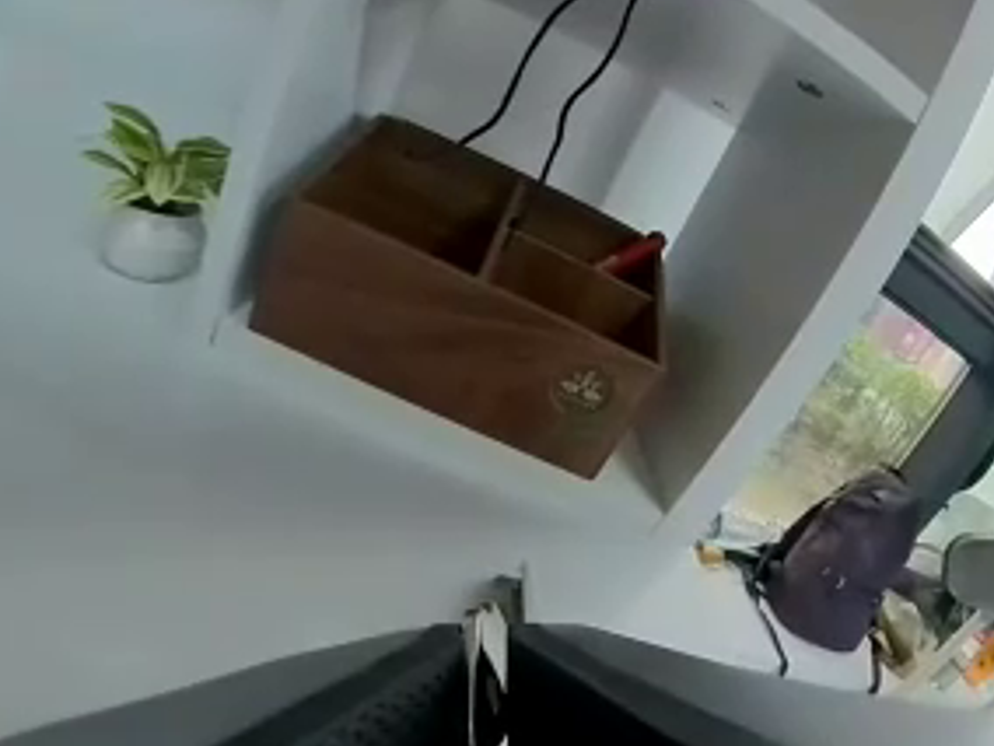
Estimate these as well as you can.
Planning a pinch grasp: is the brown wooden organiser box narrower than the 100 millimeters finger gap? Answer: No.
So how far away from us is the brown wooden organiser box in this picture in mm? A rough figure will do. Reply in plain English. Answer: I'd say 229 millimeters.
